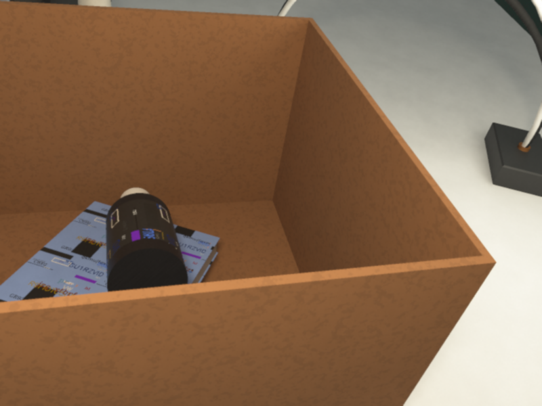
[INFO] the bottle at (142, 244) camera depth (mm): 349
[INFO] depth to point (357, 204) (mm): 381
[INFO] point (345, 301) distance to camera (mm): 238
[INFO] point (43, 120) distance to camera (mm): 458
